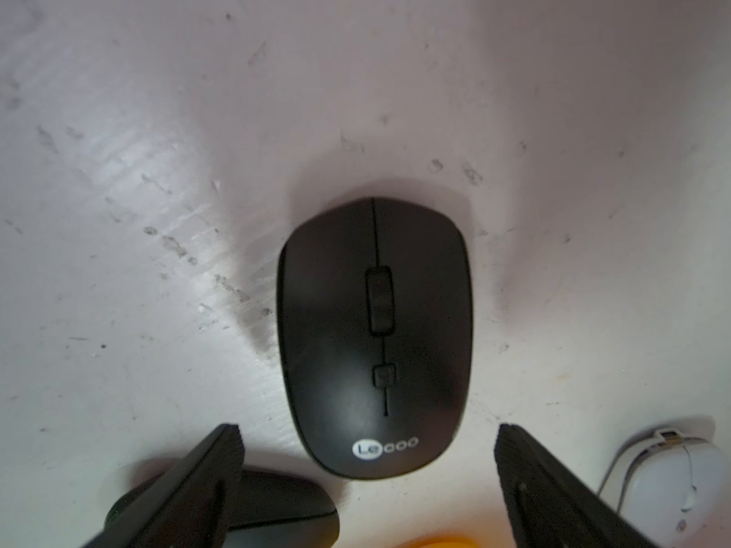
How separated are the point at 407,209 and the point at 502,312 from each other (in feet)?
0.207

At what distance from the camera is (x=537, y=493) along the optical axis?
0.247 feet

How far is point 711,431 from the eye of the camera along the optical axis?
0.178m

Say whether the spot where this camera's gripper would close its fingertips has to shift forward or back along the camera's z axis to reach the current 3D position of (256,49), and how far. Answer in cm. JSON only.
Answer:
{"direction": "back", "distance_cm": 2.4}

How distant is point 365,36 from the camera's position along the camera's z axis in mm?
73

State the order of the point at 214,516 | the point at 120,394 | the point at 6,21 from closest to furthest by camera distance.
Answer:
the point at 6,21 < the point at 214,516 < the point at 120,394

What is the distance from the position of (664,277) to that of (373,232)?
4.81 inches

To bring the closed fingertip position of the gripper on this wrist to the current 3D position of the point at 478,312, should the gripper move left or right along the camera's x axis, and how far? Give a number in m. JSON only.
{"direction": "right", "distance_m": 0.042}

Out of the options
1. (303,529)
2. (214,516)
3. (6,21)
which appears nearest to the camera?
(6,21)

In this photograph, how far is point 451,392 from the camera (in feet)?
0.310

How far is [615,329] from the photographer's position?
0.129m

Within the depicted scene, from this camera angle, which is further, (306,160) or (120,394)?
(120,394)

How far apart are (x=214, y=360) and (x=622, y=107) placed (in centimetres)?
15.1

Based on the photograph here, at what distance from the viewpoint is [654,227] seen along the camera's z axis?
0.356 feet

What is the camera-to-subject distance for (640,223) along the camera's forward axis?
107 mm

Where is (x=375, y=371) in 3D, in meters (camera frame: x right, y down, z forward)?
(0.003, 0.025, 0.085)

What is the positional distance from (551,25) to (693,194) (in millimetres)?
78

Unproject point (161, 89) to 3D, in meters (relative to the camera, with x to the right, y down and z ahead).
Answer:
(-0.049, -0.042, 0.073)

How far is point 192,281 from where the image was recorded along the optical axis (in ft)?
0.317

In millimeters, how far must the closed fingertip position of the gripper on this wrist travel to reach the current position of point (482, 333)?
59

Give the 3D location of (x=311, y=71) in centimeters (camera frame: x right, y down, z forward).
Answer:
(-1.3, -4.7, 7.5)

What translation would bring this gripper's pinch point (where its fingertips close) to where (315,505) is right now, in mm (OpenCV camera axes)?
(-23, 50, 46)

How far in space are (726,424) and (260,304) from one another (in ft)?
0.865

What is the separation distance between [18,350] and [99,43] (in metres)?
0.095

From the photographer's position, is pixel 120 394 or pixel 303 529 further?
pixel 303 529

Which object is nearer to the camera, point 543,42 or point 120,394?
point 543,42

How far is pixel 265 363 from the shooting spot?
11.5 centimetres
